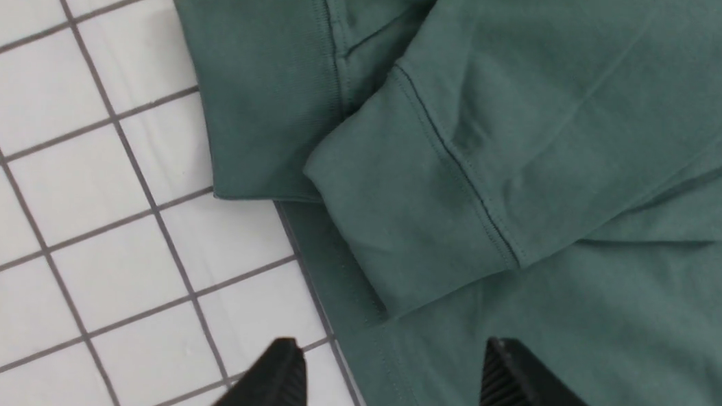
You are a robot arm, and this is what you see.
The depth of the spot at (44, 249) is ten inches.
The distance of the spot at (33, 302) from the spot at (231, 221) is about three inches.
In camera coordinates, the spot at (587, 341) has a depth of eleven inches.
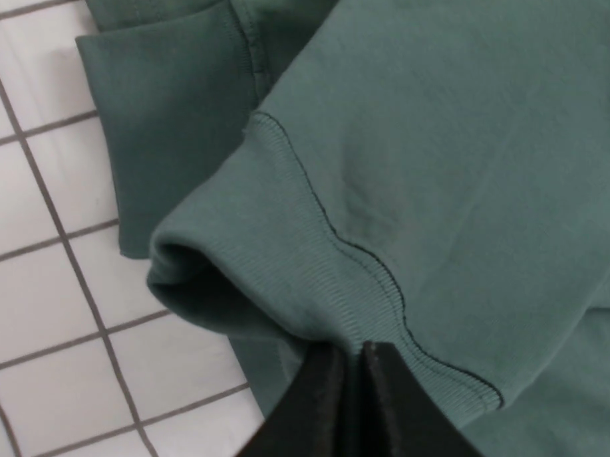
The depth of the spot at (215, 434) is ten inches.
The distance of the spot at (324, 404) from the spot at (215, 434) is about seven inches.
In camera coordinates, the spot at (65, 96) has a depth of nine inches.
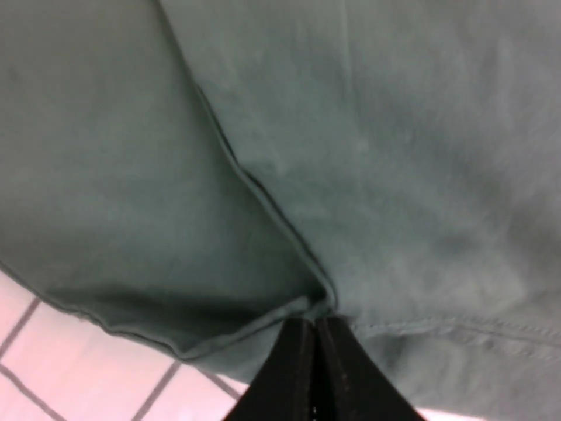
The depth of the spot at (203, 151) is six inches.
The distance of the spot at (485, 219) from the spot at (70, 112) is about five inches.
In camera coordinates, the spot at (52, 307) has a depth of seven inches.
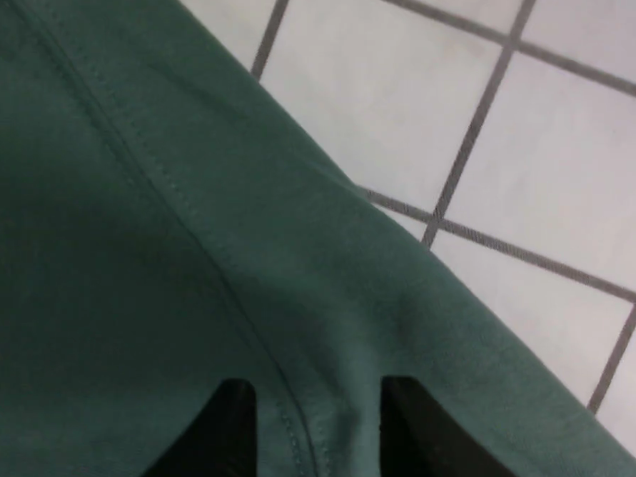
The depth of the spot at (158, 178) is five inches.
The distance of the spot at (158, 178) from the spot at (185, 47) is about one inch.
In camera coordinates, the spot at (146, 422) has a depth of five inches.
